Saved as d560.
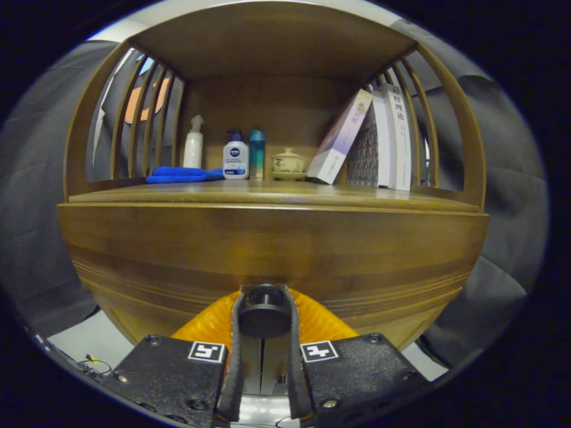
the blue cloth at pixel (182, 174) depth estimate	324mm.
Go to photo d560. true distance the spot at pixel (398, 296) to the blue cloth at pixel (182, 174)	403mm.
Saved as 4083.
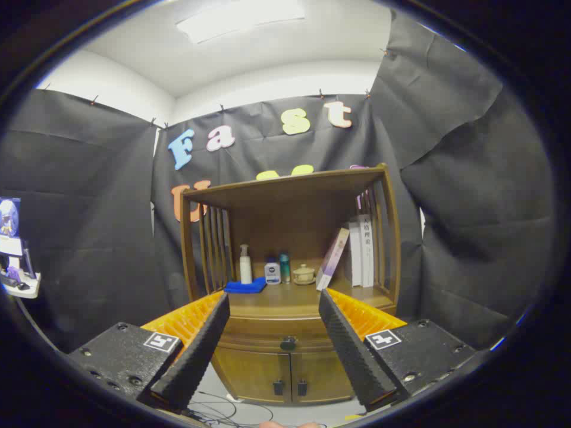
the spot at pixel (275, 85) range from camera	1783mm.
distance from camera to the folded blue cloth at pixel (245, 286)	629mm.
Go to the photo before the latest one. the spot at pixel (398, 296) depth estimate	151mm.
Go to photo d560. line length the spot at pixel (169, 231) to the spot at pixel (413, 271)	219mm.
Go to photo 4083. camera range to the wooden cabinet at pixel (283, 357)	357mm.
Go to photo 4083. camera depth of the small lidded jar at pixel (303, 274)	673mm.
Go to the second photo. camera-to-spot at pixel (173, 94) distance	2114mm.
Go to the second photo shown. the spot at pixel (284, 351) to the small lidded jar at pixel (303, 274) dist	348mm.
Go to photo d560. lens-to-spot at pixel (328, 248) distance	133mm.
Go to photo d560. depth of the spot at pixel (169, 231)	125mm.
